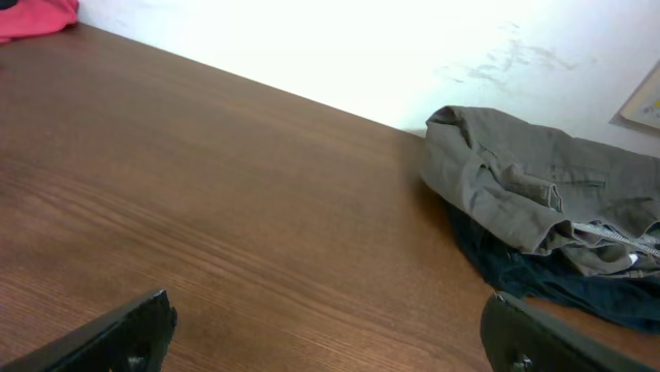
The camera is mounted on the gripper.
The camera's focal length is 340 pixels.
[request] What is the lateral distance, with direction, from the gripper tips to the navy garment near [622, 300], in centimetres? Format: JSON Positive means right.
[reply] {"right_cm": 30.9}
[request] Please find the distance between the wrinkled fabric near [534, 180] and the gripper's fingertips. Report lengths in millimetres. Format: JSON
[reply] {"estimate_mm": 344}
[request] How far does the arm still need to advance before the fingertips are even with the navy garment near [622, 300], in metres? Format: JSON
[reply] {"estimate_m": 0.198}
